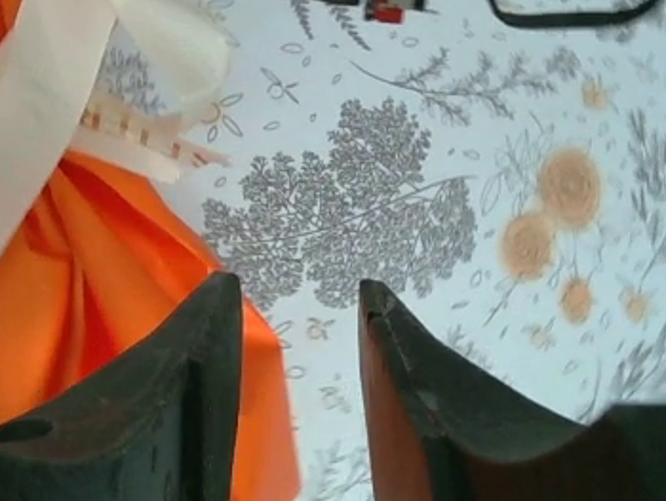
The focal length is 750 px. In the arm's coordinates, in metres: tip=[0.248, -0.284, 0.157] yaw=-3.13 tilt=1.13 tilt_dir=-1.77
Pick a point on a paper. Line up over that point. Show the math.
Paper: at (109, 290)
Where the gripper would land: (149, 321)
Error right in the image ≈ -0.025 m
Error up in the image ≈ 0.005 m
Image right, in the arm's axes = (cos(yaw), sin(yaw)) = (cos(-3.13), sin(-3.13)) = (-1.000, -0.012)
Image up, in the arm's axes = (-sin(yaw), cos(yaw)) = (0.012, -1.000)
Move = error right × image right + error up × image up = -0.025 × (-1.000, -0.012) + 0.005 × (0.012, -1.000) = (0.025, -0.005) m
Target = tip + move = (0.248, -0.284) + (0.025, -0.005) = (0.273, -0.289) m
Length of the move = √(0.025² + (-0.005)²) = 0.025 m
Already lined up (within 0.02 m)? 0.025 ≥ 0.02, so no
